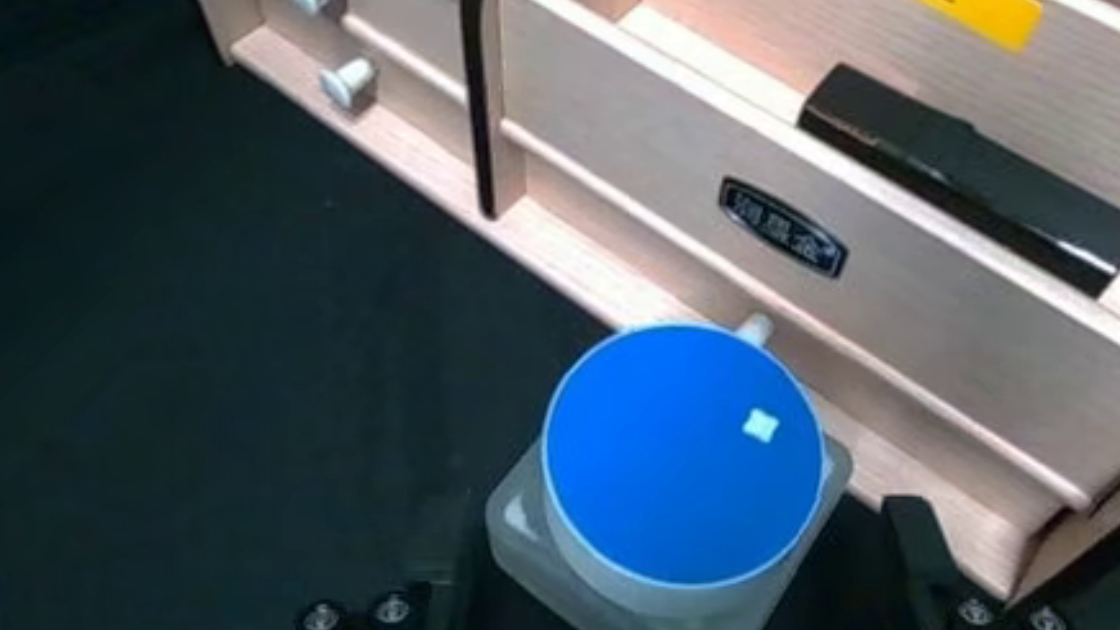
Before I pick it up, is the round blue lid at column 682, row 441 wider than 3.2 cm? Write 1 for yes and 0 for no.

1

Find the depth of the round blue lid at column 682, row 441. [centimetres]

Around 19.2 cm.

